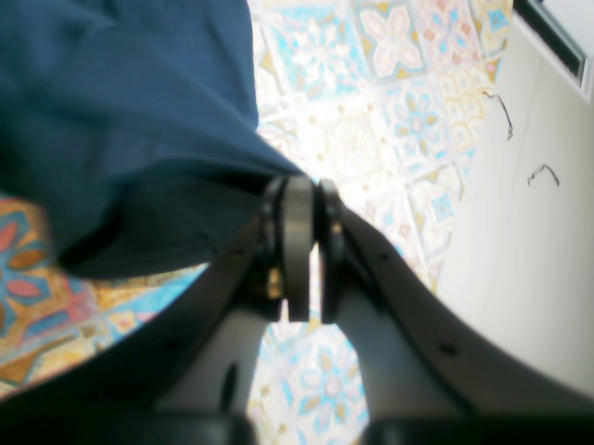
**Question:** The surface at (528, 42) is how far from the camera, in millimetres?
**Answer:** roughly 452 millimetres

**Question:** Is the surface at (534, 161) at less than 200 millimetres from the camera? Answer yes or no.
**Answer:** no

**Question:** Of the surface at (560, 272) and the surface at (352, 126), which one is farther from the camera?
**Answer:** the surface at (560, 272)

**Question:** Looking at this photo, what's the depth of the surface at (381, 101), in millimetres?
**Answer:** roughly 331 millimetres

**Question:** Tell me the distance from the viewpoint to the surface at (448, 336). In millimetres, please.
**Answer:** roughly 59 millimetres

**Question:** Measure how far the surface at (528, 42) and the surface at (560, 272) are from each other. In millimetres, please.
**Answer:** roughly 316 millimetres

